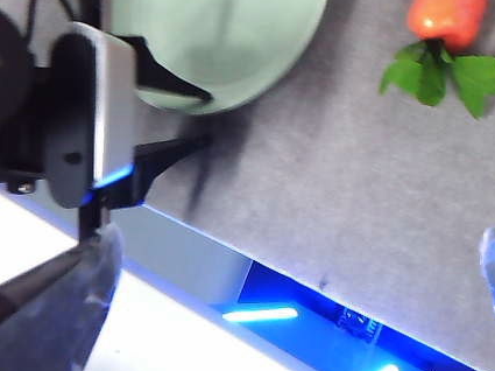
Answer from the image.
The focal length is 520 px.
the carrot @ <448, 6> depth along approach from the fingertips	20cm
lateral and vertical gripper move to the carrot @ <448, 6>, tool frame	right: 8cm and up: 4cm
